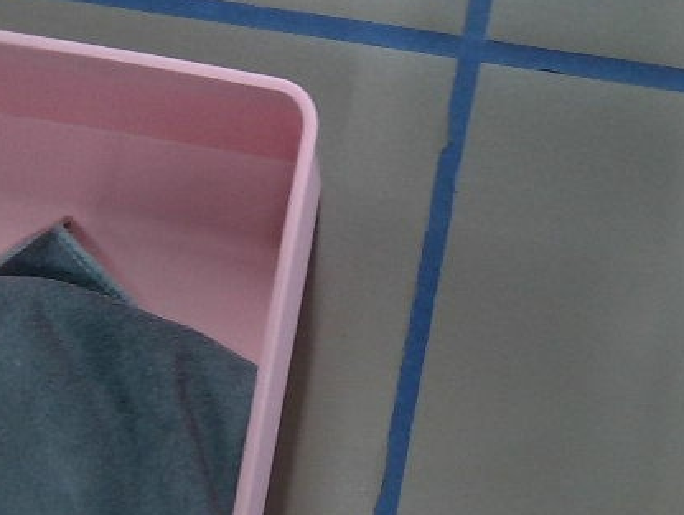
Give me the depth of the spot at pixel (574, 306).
33.8cm
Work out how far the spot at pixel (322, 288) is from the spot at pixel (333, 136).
6.9cm
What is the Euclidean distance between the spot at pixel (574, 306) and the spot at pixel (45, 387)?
23.1cm
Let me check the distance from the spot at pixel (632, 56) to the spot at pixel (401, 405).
18.6cm
